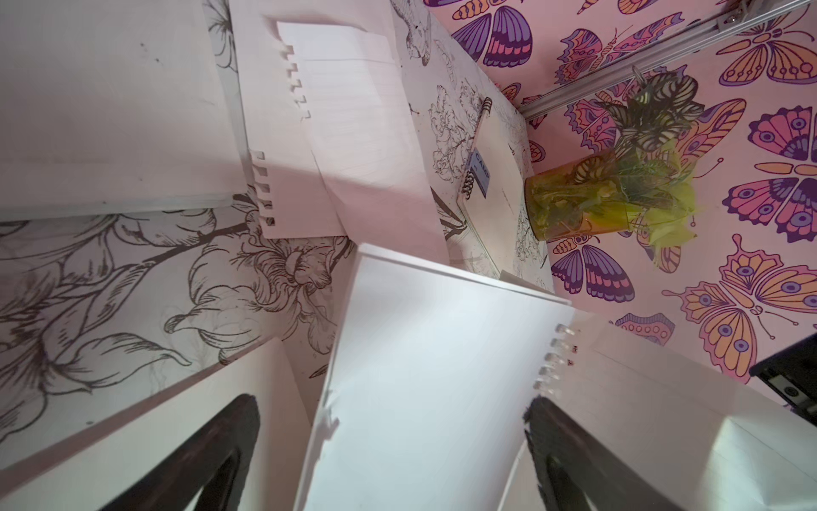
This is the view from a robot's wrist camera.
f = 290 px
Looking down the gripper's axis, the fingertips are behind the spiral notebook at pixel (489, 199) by thirty-six centimetres.
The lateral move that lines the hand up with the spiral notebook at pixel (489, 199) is fourteen centimetres to the right.
